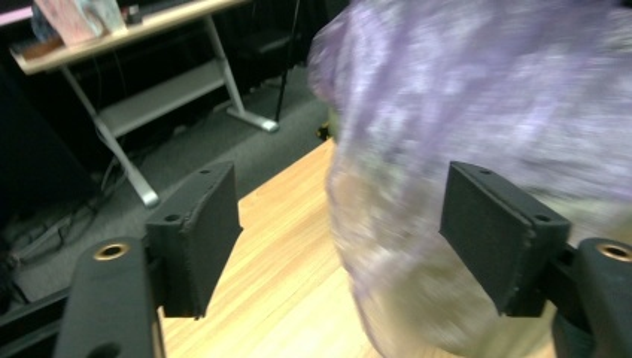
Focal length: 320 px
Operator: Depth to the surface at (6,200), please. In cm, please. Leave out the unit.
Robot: 137.8
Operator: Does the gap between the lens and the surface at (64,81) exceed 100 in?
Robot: no
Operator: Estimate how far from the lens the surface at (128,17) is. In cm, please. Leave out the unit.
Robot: 127.2
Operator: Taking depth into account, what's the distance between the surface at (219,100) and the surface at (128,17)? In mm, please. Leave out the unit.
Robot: 973
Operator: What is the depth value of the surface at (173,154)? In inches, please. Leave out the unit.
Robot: 74.5
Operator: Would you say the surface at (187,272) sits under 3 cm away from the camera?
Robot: no
